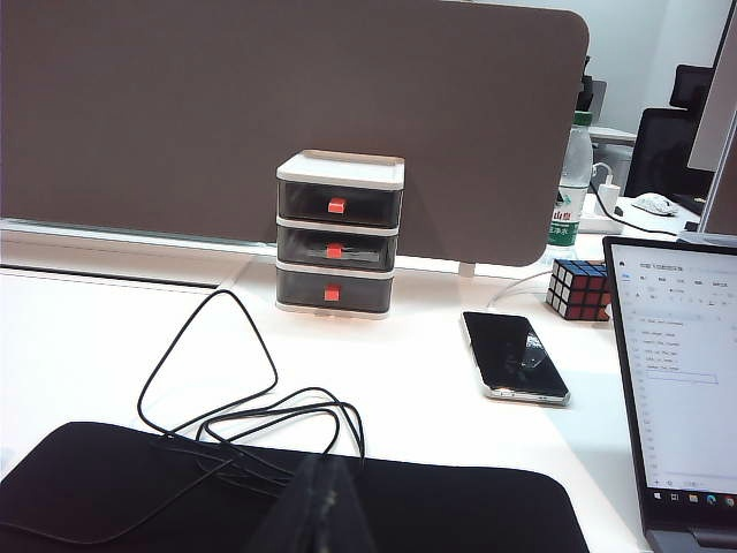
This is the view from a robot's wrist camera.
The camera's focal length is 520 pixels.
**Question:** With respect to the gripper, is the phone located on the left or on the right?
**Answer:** Right

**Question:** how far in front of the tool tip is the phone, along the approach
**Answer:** 13 inches

